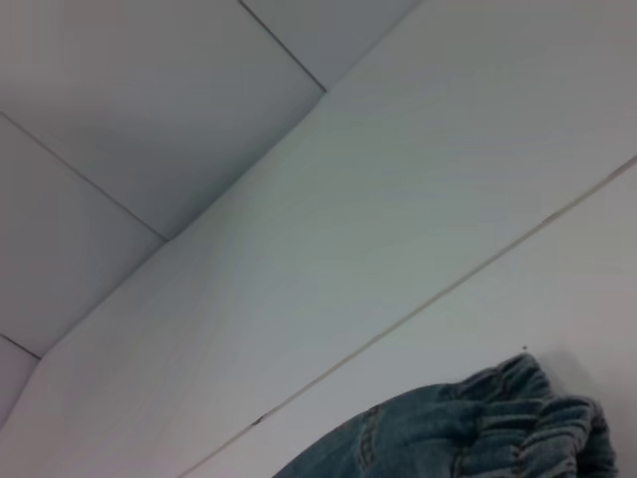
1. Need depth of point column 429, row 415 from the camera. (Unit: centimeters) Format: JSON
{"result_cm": 28.9}
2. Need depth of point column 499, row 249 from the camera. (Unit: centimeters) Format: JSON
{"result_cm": 38.2}
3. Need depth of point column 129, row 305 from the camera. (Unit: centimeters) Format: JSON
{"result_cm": 96.9}
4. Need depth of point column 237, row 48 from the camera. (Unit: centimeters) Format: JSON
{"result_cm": 87.7}
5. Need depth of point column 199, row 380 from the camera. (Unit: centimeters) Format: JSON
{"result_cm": 58.7}
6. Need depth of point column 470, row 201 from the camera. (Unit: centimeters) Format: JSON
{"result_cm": 44.1}
